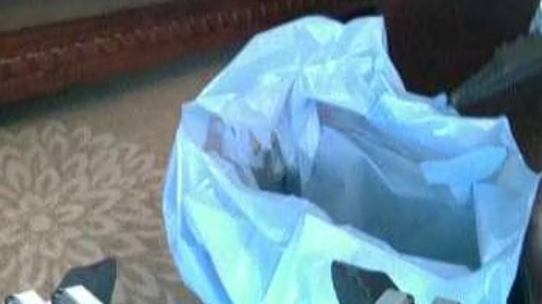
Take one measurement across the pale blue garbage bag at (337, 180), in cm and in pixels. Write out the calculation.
Physical span ≈ 24.0 cm
Opposite edges: (173, 149), (527, 216)
Apparent span = sqrt((527 - 173)^2 + (216 - 149)^2) = 360 px
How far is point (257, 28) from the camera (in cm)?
108.8
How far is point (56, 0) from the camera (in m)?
0.81
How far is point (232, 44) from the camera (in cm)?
105.6
